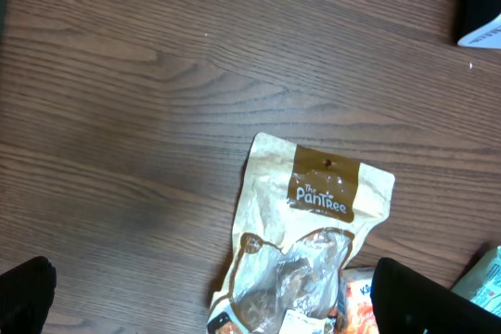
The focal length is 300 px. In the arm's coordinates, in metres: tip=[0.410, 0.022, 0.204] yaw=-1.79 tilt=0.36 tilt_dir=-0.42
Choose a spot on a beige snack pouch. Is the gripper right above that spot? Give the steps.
Beige snack pouch: at (305, 231)
Spot straight below the gripper: (193, 180)
Offset right in the picture ~ 0.107 m
Offset up in the picture ~ -0.046 m
Picture right, in the arm's axes = (cos(yaw), sin(yaw)) = (cos(-1.79), sin(-1.79)) = (-0.217, -0.976)
Picture up, in the arm's axes = (-sin(yaw), cos(yaw)) = (0.976, -0.217)
Move = offset right * picture right + offset up * picture up = 0.107 * (-0.217, -0.976) + (-0.046) * (0.976, -0.217) = (-0.068, -0.094) m
Target = tip + move = (0.410, 0.022) + (-0.068, -0.094) = (0.342, -0.072) m
Length of the move = sqrt((-0.068)**2 + (-0.094)**2) = 0.116 m
Lined up (within 0.02 m)? 0.116 >= 0.02, so no
